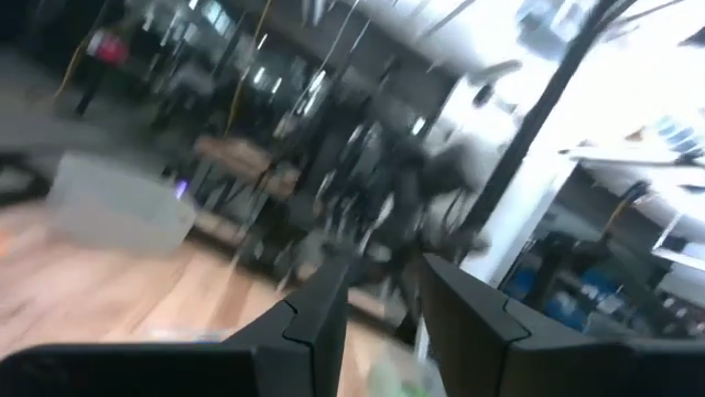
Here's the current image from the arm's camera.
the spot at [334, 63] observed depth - 436.1 centimetres
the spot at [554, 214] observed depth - 476.3 centimetres
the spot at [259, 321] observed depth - 6.5 centimetres
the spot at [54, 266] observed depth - 43.8 centimetres
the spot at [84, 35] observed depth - 398.7 centimetres
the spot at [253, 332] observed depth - 6.2 centimetres
